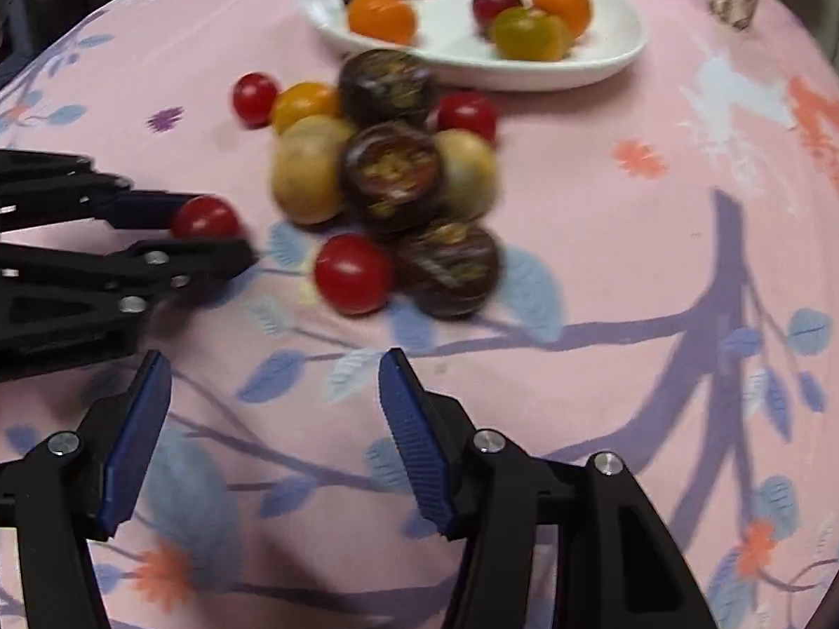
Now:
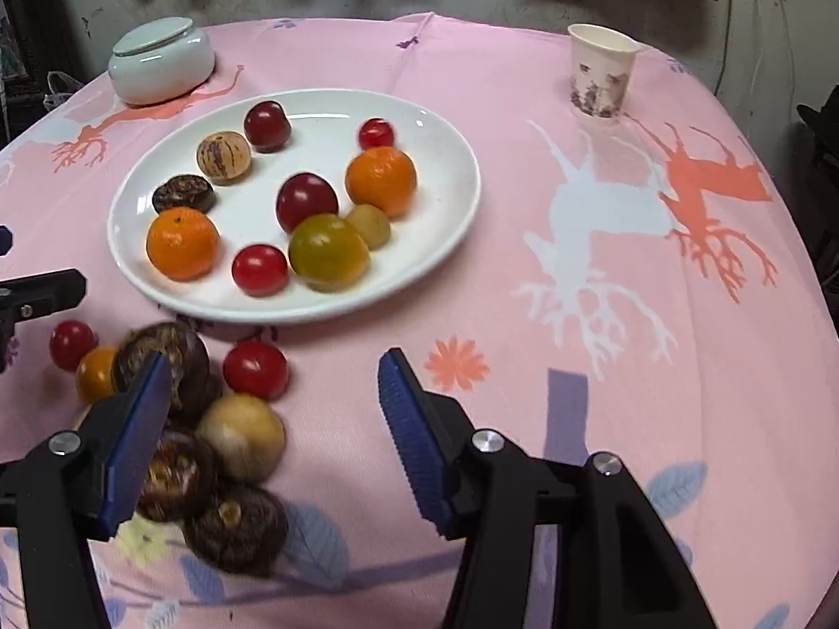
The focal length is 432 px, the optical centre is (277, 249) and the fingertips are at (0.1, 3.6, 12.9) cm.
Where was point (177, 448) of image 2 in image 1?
[414, 144]
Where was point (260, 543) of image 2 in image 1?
[492, 265]
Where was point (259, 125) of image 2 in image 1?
out of view
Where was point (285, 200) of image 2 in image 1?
[480, 1]
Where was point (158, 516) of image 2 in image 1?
[383, 217]
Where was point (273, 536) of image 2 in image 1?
[493, 270]
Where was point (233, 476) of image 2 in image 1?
[450, 206]
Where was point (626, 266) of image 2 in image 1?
[760, 137]
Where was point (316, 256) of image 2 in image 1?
[520, 37]
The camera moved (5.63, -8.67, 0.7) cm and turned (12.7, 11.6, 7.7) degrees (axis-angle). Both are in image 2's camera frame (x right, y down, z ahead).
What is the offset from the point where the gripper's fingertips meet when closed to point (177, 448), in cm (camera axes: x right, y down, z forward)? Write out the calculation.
Same point in image 1: (414, 144)
Lens distortion: too large to triangulate
Depth by eye ≈ 15.4 cm
Right of the camera ≈ -3.9 cm
Down from the camera ≈ 7.9 cm
Offset = (right, down, depth) - fingertips = (-3.9, 7.9, 15.4) - (0.1, 3.6, 12.9) = (-4.0, 4.3, 2.5) cm
Between the fingers? no
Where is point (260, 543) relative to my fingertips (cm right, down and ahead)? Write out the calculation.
Same point in image 1: (492, 265)
Lens distortion: too large to triangulate
Depth by eye ≈ 14.1 cm
Right of the camera ≈ -0.7 cm
Down from the camera ≈ 11.6 cm
Offset = (right, down, depth) - fingertips = (-0.7, 11.6, 14.1) - (0.1, 3.6, 12.9) = (-0.8, 8.0, 1.2) cm
Between the fingers? no
